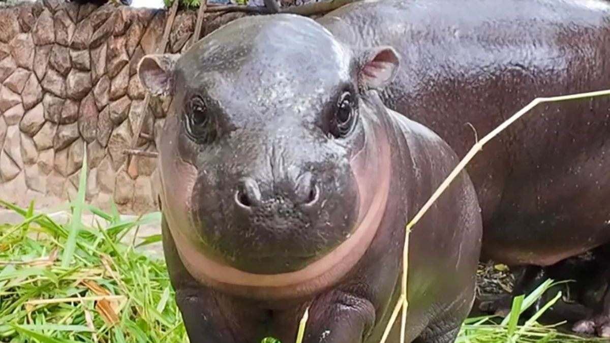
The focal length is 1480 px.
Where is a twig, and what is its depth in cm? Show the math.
Position in the image: (74, 299)
Edge pixels: (25, 303), (124, 297)
Size in the image = √((124 - 25)² + (303 - 297)²) = 99 px
Actual size ≈ 11.1 cm
Distance from the camera = focal length × actual size / size in the image = 1480 × 11.1 / 99 = 165.9 cm
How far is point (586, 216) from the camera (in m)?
2.130
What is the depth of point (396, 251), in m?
1.250
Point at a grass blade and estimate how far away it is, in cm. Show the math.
Position in the image: (76, 215)
Edge pixels: (66, 267), (86, 145)
Size in the image = √((86 - 66)² + (267 - 145)²) = 124 px
Actual size ≈ 14.8 cm
Distance from the camera = focal length × actual size / size in the image = 1480 × 14.8 / 124 = 176.6 cm
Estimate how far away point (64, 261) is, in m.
1.746
